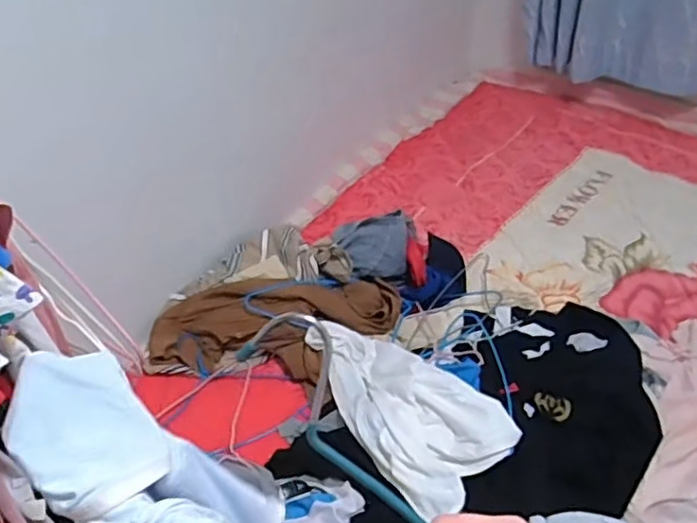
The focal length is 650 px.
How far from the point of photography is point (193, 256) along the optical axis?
1.570 meters

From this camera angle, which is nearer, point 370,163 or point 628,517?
point 628,517

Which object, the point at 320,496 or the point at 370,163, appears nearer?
the point at 320,496

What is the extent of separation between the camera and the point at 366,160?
1817 millimetres

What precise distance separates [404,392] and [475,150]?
105.6 cm

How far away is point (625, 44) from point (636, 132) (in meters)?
0.253

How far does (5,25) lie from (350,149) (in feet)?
2.809

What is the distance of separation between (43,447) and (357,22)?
172.9cm

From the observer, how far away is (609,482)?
106.5cm

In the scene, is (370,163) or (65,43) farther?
(370,163)

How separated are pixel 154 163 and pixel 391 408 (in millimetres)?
844

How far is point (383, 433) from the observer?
40.84 inches

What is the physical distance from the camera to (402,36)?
6.585 ft

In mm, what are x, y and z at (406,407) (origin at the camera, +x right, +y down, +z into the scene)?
(96, 244, 1069)

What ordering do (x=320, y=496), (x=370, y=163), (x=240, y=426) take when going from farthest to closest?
(x=370, y=163) → (x=240, y=426) → (x=320, y=496)

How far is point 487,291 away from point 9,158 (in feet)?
3.469

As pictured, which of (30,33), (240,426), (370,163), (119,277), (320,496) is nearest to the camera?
(320,496)

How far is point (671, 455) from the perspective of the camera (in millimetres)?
1063

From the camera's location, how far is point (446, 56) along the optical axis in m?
2.130

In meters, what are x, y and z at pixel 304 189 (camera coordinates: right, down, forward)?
(-0.115, -0.184, 1.683)

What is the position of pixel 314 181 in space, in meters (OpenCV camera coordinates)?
(-0.089, -0.209, 1.709)

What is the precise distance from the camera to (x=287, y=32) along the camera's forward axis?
1751 millimetres

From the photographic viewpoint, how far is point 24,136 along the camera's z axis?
1360 millimetres
